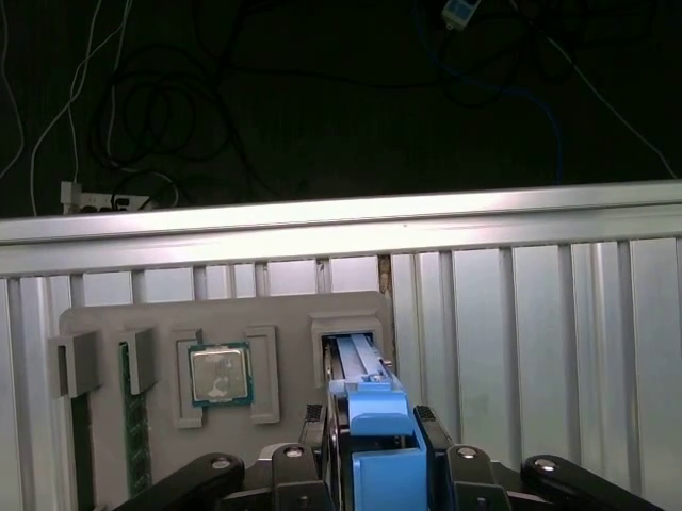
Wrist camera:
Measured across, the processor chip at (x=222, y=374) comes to 4 centimetres.
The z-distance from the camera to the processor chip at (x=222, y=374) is 25 centimetres.
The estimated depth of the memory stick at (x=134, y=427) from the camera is 25 centimetres.
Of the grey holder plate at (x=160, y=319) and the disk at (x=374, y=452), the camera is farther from the grey holder plate.
